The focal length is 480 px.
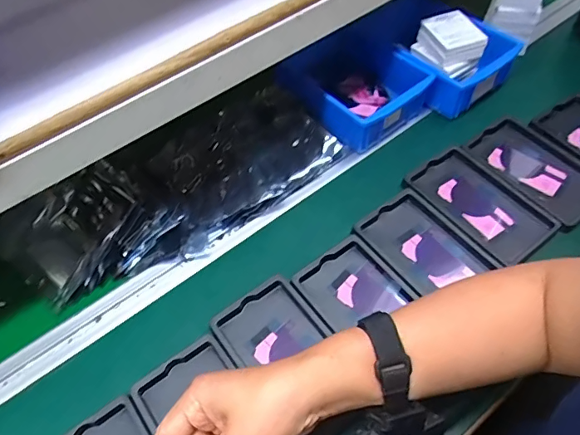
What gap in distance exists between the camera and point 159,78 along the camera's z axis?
39.3cm

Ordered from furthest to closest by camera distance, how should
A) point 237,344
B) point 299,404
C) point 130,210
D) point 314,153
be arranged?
point 314,153 > point 130,210 > point 237,344 > point 299,404

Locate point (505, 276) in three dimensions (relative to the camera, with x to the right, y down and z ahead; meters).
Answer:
(0.171, 0.047, 0.379)

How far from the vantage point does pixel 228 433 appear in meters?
0.32

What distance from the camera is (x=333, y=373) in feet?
1.09

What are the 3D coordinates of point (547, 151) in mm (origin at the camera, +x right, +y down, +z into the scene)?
(325, -83, 603)

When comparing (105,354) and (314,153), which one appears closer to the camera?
(105,354)

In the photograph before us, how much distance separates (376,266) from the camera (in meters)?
0.52

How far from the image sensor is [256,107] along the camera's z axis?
0.62m

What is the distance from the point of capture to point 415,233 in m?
0.54

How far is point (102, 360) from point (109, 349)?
1.3cm

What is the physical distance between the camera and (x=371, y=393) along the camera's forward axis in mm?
344

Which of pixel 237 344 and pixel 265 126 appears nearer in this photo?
pixel 237 344

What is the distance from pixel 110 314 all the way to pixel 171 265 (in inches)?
3.25

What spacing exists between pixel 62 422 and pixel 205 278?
0.21 meters

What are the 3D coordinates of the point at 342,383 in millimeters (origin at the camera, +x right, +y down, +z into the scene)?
(37, 116, 333)

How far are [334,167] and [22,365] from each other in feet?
1.36

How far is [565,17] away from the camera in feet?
2.45

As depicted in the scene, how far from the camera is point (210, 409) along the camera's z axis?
33.1 centimetres

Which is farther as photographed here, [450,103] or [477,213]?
[450,103]

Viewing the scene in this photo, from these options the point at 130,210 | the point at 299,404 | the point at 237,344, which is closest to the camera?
the point at 299,404

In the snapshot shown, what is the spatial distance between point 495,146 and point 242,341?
0.42 m

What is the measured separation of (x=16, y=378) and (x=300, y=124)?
0.42 metres
